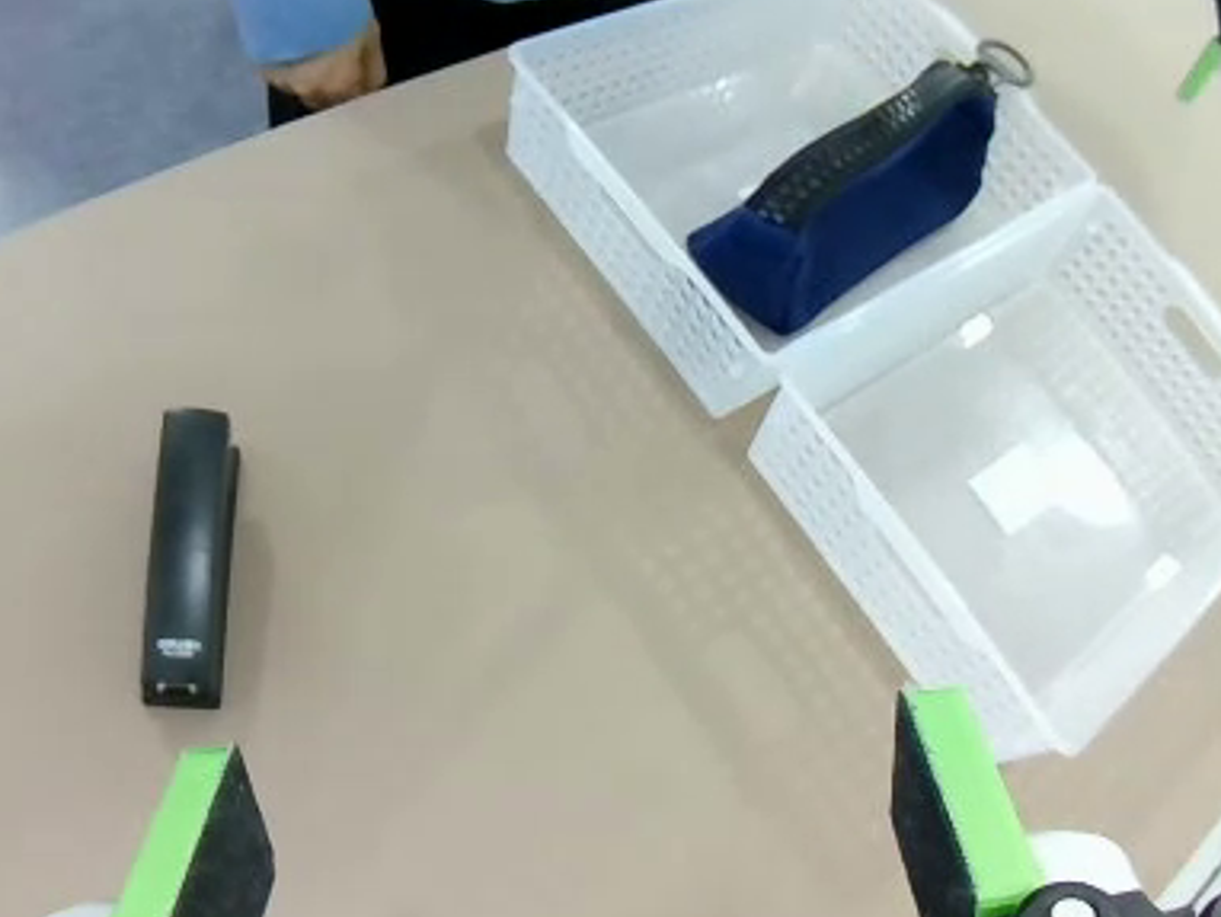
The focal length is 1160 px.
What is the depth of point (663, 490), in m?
0.545
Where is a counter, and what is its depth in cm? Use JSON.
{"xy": [548, 694], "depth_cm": 48.7}
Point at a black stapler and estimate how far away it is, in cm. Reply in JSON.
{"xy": [190, 557], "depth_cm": 43.8}
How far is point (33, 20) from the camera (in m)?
1.837
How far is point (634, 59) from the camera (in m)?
0.620
